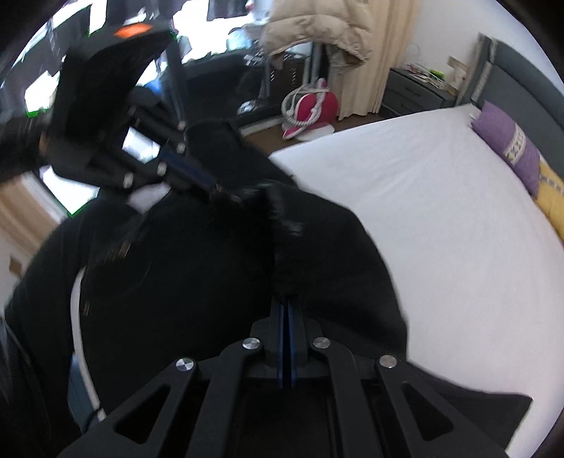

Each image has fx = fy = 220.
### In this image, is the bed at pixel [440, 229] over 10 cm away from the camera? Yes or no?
Yes

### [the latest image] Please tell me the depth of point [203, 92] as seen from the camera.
99.9 cm

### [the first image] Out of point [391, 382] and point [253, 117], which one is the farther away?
Point [253, 117]

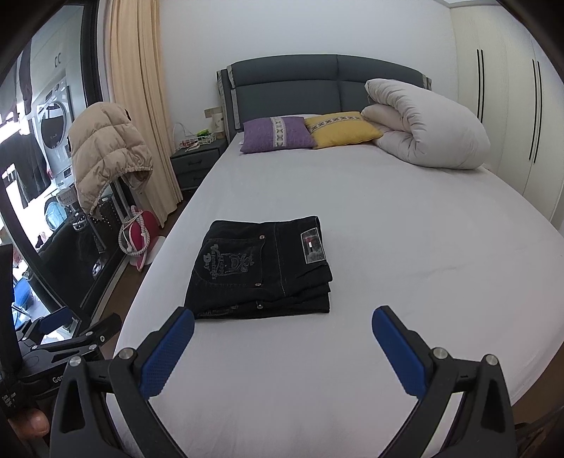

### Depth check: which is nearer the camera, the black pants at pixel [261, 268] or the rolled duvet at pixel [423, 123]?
The black pants

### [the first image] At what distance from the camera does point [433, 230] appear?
24.0 cm

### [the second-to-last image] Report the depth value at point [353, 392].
4.8 cm

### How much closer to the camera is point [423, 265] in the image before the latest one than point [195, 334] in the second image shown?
9.7 cm

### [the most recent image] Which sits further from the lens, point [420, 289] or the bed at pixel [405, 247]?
The bed at pixel [405, 247]

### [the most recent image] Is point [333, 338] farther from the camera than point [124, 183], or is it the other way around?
Point [124, 183]

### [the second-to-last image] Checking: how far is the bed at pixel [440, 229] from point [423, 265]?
7.6 cm

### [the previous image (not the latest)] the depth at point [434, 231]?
23.8 cm

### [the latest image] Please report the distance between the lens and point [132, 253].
110.8 cm

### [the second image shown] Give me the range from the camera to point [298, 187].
68.9 cm

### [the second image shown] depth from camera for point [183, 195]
174.5 cm

